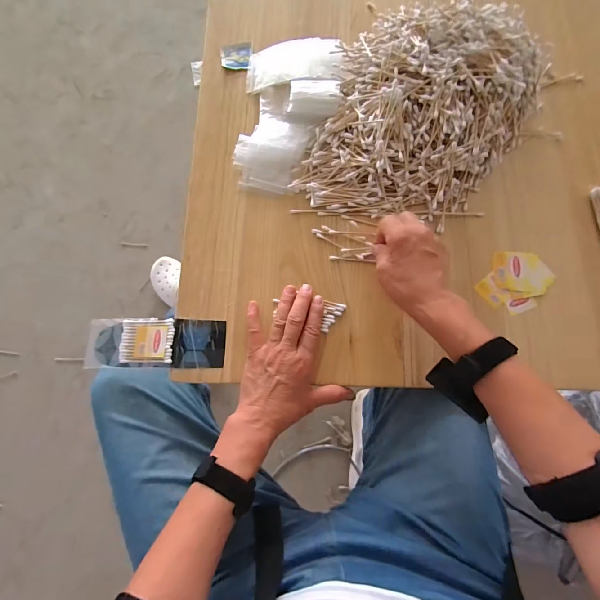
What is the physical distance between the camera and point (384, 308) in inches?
17.52

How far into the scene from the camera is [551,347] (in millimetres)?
435

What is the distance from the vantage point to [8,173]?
1.093 m

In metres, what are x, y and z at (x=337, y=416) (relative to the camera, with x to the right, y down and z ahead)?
(0.098, 0.304, 0.900)

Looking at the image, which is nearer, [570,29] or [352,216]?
[352,216]

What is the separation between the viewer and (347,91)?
0.506 m

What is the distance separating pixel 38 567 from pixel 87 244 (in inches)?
35.51

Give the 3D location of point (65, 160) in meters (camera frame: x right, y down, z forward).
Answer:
(-0.754, -0.449, 1.108)

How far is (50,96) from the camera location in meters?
1.146

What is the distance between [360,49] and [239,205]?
11.93 inches

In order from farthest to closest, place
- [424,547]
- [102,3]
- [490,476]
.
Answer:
[102,3] → [490,476] → [424,547]

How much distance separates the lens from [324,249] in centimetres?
46.9

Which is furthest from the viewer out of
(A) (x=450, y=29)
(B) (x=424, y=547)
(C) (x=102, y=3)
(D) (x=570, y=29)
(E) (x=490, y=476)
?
(C) (x=102, y=3)

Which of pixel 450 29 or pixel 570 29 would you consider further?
pixel 570 29

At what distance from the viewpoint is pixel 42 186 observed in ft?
3.593

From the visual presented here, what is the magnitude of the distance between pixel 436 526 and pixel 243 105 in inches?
24.02

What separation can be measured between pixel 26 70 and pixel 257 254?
1.377 metres

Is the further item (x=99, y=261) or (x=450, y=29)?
(x=99, y=261)

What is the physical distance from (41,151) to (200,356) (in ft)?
3.678

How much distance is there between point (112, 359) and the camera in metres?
0.447

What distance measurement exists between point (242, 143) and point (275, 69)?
13.0cm

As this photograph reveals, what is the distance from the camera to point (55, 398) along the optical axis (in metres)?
0.895

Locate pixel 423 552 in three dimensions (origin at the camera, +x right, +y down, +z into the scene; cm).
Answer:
(12.9, 26.2, 35.8)
